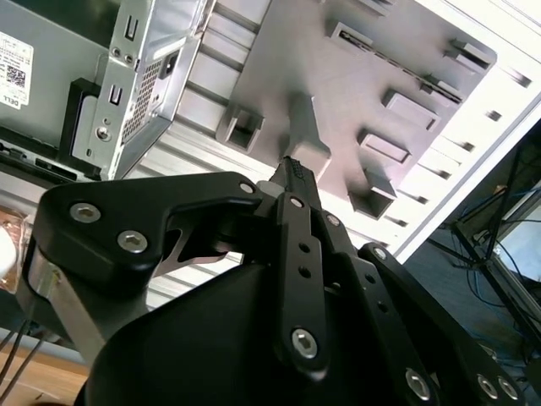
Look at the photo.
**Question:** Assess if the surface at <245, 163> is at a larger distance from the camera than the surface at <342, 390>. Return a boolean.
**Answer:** true

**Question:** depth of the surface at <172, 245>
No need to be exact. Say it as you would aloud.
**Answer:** ten centimetres

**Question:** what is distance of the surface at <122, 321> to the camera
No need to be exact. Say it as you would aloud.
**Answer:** seven centimetres

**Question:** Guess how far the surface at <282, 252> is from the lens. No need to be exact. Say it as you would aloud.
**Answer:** nine centimetres

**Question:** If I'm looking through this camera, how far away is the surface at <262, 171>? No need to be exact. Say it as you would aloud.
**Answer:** forty centimetres

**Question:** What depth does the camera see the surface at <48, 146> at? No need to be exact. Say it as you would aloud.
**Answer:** twenty-two centimetres

